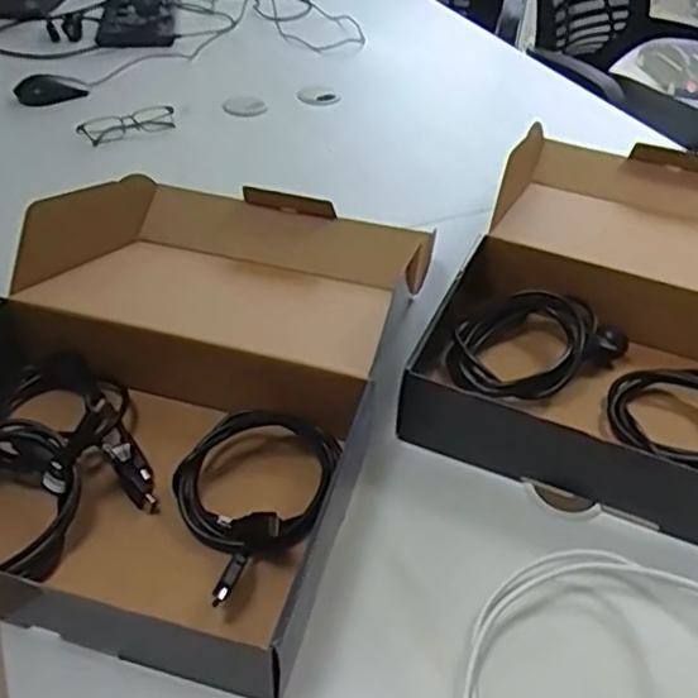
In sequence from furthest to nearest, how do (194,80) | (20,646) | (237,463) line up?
(194,80) > (237,463) > (20,646)

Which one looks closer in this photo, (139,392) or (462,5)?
(139,392)

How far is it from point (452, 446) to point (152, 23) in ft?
3.399

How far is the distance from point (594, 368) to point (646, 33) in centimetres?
167.9

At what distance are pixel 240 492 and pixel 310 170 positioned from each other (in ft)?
2.351

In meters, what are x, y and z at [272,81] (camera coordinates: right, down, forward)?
(-0.116, -0.406, 1.136)

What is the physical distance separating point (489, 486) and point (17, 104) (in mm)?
954

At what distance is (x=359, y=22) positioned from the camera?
4.587 ft

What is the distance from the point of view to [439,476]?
2.079ft

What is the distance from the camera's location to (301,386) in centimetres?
62.9

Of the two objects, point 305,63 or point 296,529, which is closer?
point 296,529

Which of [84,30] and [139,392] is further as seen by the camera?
[84,30]

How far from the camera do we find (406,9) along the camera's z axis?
1.425m

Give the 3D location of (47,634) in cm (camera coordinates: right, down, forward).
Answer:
(-20.4, 19.3, 50.7)

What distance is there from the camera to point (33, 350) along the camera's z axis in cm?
63.6

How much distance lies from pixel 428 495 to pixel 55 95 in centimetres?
86.7

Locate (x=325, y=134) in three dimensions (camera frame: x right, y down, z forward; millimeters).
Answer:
(-37, -343, 1196)

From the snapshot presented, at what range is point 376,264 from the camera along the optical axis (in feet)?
2.802

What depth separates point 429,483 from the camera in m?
0.632

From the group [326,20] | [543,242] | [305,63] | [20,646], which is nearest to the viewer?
[20,646]

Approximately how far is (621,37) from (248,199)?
162.8cm

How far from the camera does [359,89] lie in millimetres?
1215

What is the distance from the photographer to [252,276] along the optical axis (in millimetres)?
846
